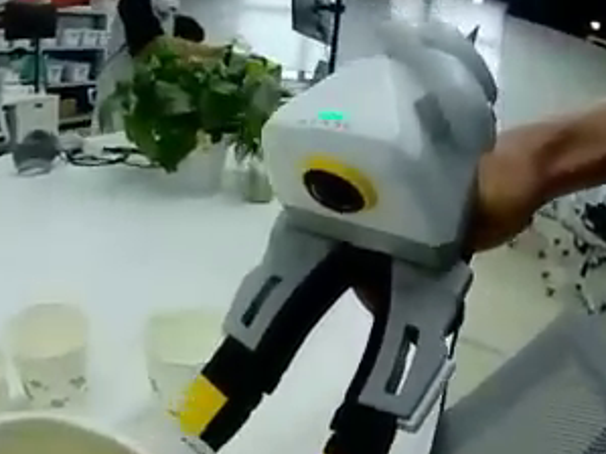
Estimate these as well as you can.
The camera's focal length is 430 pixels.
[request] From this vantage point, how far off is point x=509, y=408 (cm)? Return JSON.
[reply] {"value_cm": 34.0}
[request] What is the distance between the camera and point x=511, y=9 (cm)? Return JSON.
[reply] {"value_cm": 459.6}
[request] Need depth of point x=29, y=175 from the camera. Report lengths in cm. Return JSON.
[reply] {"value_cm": 87.5}
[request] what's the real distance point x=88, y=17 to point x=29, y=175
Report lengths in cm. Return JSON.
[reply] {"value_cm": 512.1}
